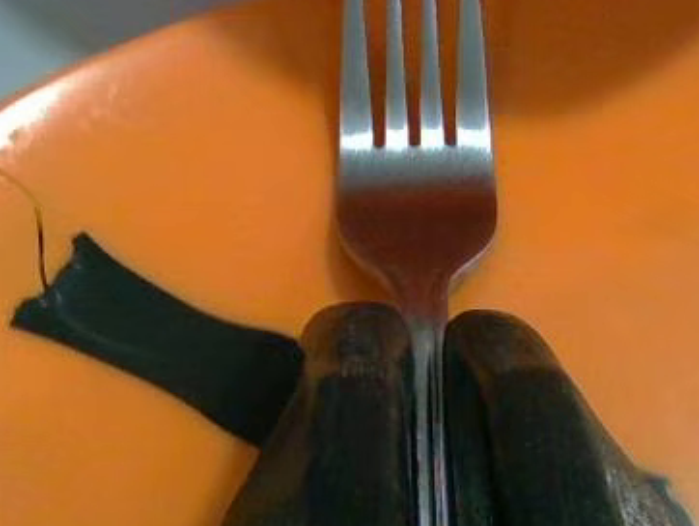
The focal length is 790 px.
Measure how much further back point (x=89, y=39) is relative to point (x=365, y=414). Roughly is fine.
8 cm
So how far away from us is point (x=329, y=173) in this picture? Roughly is fine.
12 cm
The metal fork at (x=414, y=175) and point (x=64, y=472): which is further from the camera?
the metal fork at (x=414, y=175)
Depth reading at point (x=659, y=93)? Roughly is fine.
13 cm
Judging from the image, how far is point (x=306, y=122) from the metal fork at (x=414, y=175)? Roughly is fine.
2 cm
How far into the scene is point (x=288, y=263), counting from the camera? Roughly is fine.
12 cm
